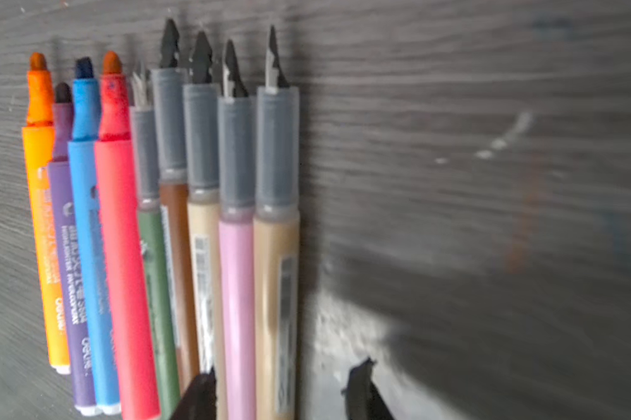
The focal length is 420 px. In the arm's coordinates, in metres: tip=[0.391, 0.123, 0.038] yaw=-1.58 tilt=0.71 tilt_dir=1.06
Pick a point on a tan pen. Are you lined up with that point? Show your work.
Tan pen: at (278, 217)
Spot straight below the gripper: (331, 344)
Offset right in the picture ≈ -0.009 m
Offset up in the picture ≈ 0.033 m
Picture right, in the arm's axes = (cos(yaw), sin(yaw)) = (cos(-1.58), sin(-1.58)) = (-0.009, -1.000)
Picture up, in the arm's axes = (-sin(yaw), cos(yaw)) = (1.000, -0.009)
Move = offset right × picture right + offset up × picture up = -0.009 × (-0.009, -1.000) + 0.033 × (1.000, -0.009) = (0.033, 0.009) m
Target = tip + move = (0.391, 0.123) + (0.033, 0.009) = (0.424, 0.132) m
Length of the move = √(0.033² + 0.009²) = 0.034 m
Lined up (within 0.02 m)? 0.034 ≥ 0.02, so no
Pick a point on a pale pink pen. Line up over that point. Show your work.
Pale pink pen: at (236, 117)
Spot straight below the gripper: (331, 344)
Offset right in the picture ≈ -0.022 m
Offset up in the picture ≈ 0.056 m
Picture right, in the arm's axes = (cos(yaw), sin(yaw)) = (cos(-1.58), sin(-1.58)) = (-0.009, -1.000)
Picture up, in the arm's axes = (-sin(yaw), cos(yaw)) = (1.000, -0.009)
Move = offset right × picture right + offset up × picture up = -0.022 × (-0.009, -1.000) + 0.056 × (1.000, -0.009) = (0.056, 0.021) m
Target = tip + move = (0.391, 0.123) + (0.056, 0.021) = (0.447, 0.144) m
Length of the move = √(0.056² + 0.021²) = 0.060 m
Already lined up (within 0.02 m)? 0.060 ≥ 0.02, so no
